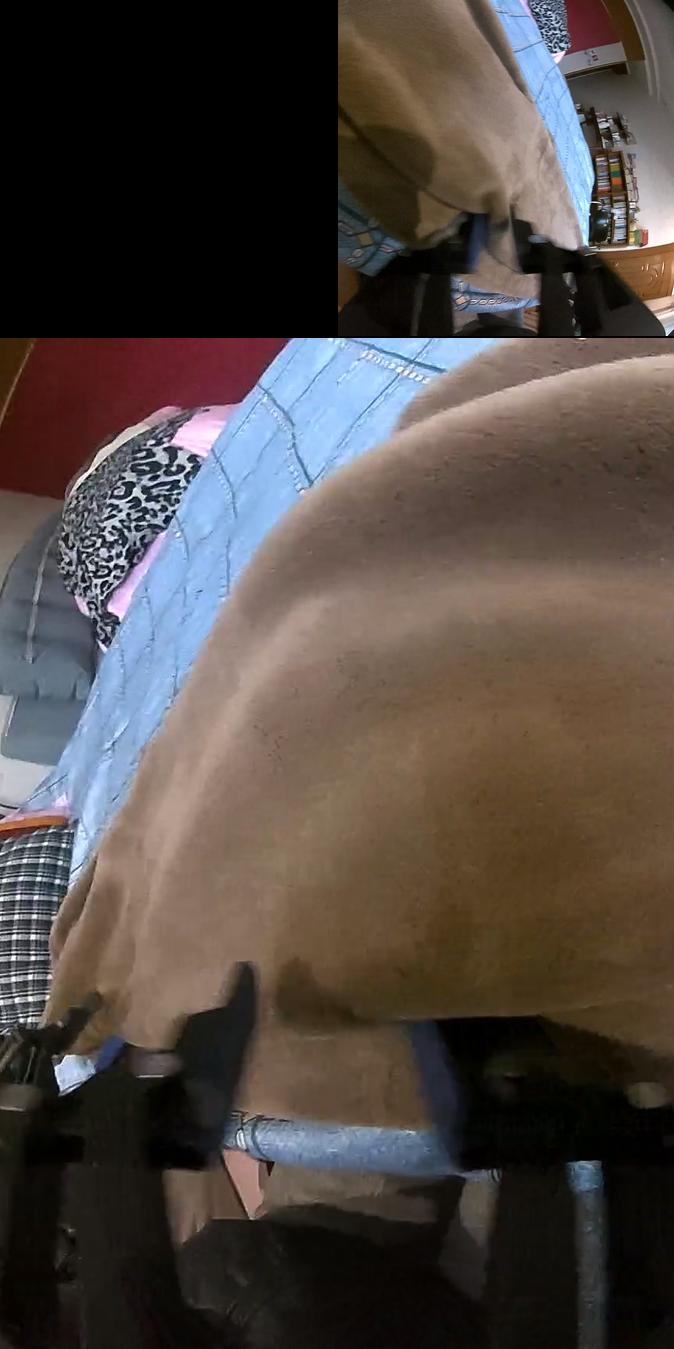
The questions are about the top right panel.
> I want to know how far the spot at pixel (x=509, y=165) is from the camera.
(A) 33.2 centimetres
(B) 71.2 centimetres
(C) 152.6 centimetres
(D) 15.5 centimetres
D
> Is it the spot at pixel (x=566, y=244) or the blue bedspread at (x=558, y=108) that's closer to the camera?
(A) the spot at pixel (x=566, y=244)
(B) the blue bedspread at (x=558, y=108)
A
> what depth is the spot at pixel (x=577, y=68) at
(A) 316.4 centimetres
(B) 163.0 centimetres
A
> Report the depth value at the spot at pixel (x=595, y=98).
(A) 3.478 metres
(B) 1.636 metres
A
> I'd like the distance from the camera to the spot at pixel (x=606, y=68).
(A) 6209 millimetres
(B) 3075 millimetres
B
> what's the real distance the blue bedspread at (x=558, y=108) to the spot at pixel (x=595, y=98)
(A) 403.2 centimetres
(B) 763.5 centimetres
A
